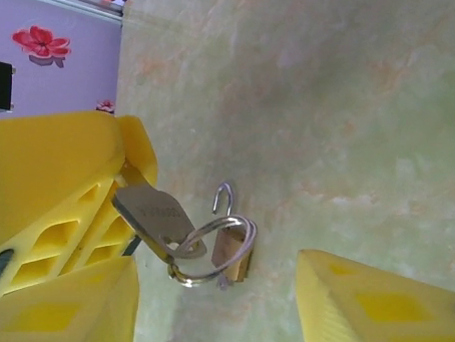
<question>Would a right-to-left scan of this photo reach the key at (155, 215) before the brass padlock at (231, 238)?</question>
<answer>no</answer>
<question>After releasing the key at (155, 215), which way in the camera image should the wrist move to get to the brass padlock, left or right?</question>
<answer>right</answer>
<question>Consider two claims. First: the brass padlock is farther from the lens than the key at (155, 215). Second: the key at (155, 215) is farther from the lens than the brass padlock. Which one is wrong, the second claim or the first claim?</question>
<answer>the second claim</answer>
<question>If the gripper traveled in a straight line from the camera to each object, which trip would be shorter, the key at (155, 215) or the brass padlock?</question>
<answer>the key</answer>
